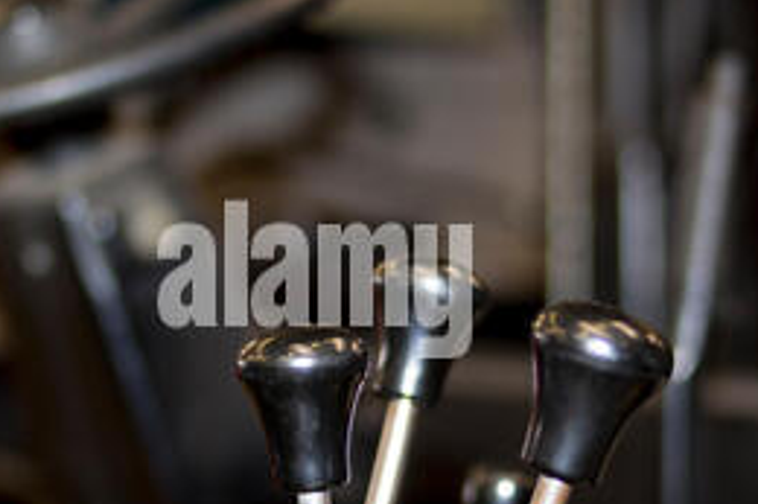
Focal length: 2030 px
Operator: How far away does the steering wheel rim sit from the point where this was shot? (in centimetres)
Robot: 97.1
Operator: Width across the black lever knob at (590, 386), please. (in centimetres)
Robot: 3.5
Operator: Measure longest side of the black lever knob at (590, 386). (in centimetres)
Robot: 5.4
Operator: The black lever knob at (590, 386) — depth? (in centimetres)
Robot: 61.6
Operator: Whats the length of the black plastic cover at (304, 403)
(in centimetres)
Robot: 5.0
